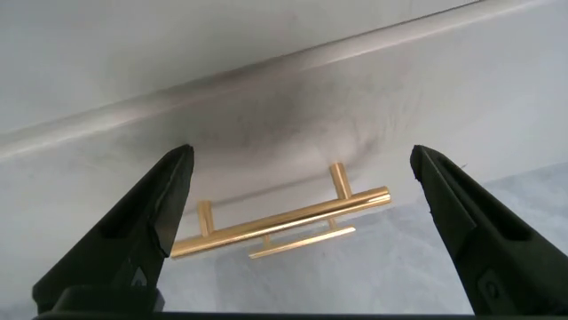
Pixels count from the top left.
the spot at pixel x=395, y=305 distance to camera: 57.1 cm.
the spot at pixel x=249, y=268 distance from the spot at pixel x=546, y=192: 65.6 cm.
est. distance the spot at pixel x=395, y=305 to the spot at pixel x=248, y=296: 30.5 cm.
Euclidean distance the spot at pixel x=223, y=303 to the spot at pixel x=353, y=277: 28.7 cm.
